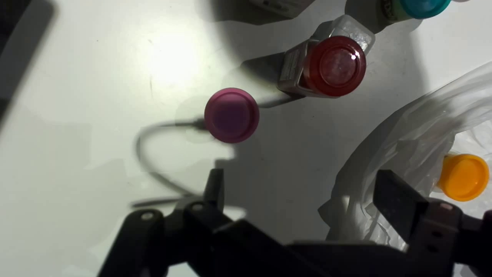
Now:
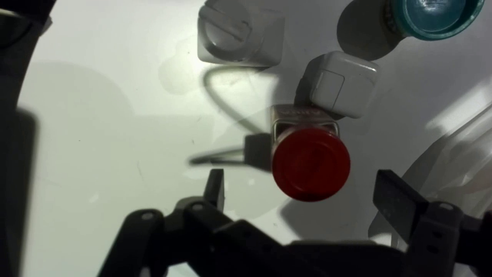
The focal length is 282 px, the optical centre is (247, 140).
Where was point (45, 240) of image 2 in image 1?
[24, 140]
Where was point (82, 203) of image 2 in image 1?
[80, 107]
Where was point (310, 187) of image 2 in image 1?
[335, 83]
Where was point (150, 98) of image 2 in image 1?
[181, 19]
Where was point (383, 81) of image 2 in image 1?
[370, 53]
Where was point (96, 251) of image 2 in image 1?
[80, 161]
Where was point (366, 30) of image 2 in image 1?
[366, 10]
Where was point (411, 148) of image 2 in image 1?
[380, 112]
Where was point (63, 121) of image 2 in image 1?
[87, 18]
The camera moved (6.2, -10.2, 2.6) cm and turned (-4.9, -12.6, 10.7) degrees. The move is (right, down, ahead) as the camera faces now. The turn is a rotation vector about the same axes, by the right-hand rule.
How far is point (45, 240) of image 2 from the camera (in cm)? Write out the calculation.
In image 1: (24, 140)
Lens distortion: small
Without the rotation = (24, 140) rotated by (4.9, 12.6, -10.7) degrees = (112, 148)
Parallax in y = 148 - 240 = -92 px
Pixels from centre = 148 - 140 = 8 px
Depth = (focal length * move down - pixels from centre * move ahead) / parallax = (282 * (-10.2) - 8 * 2.6) / (-92) = (-2876.4 - 20.8) / (-92) = -2897.2 / (-92) = 31.5 cm
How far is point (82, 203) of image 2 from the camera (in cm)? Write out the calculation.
In image 1: (80, 107)
Lens distortion: small
Without the rotation = (80, 107) rotated by (4.9, 12.6, -10.7) degrees = (149, 110)
Parallax in y = 110 - 203 = -93 px
Pixels from centre = 110 - 140 = -30 px
Depth = (focal length * move down - pixels from centre * move ahead) / parallax = (282 * (-10.2) - (-30) * 2.6) / (-93) = (-2876.4 - (-78)) / (-93) = -2798.4 / (-93) = 30.1 cm
